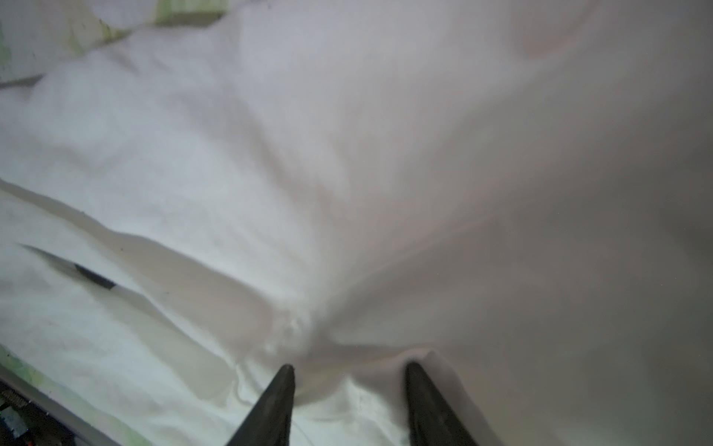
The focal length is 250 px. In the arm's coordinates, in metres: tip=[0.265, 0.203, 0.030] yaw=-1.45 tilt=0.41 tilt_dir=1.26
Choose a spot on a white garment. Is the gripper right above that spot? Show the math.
White garment: pixel (367, 183)
Spot straight below the gripper: (347, 377)
Gap right in the image ≈ 0.002 m
Gap up in the image ≈ 0.066 m
Image right, in the arm's axes = (cos(yaw), sin(yaw)) = (cos(-1.45), sin(-1.45)) = (0.121, -0.993)
Image up, in the arm's axes = (-sin(yaw), cos(yaw)) = (0.993, 0.121)
Move = gap right × image right + gap up × image up = 0.002 × (0.121, -0.993) + 0.066 × (0.993, 0.121) = (0.066, 0.006) m
New position = tip + move = (0.265, 0.203) + (0.066, 0.006) = (0.331, 0.209) m
Length of the move = √(0.066² + 0.006²) = 0.066 m
Lined up (within 0.02 m)? 0.066 ≥ 0.02, so no
